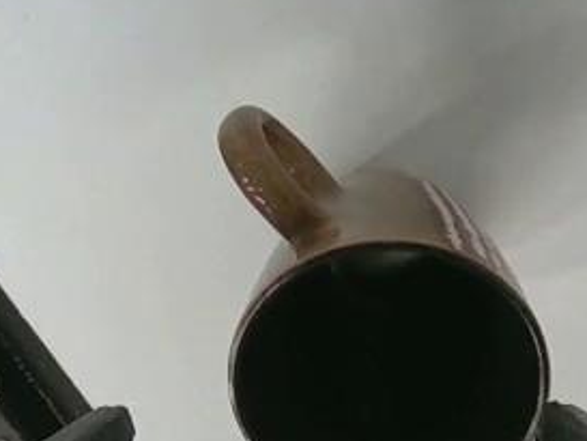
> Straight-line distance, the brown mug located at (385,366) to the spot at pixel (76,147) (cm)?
11.0cm
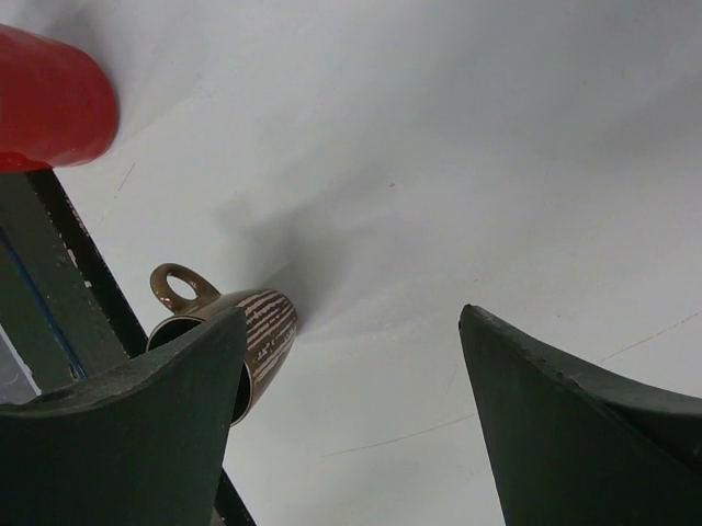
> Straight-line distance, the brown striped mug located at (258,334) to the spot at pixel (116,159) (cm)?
18.7cm
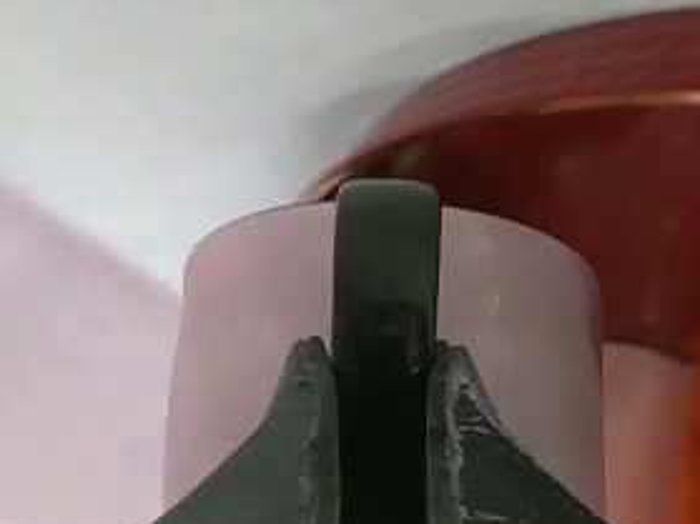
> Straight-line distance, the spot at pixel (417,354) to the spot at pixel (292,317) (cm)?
5.0cm
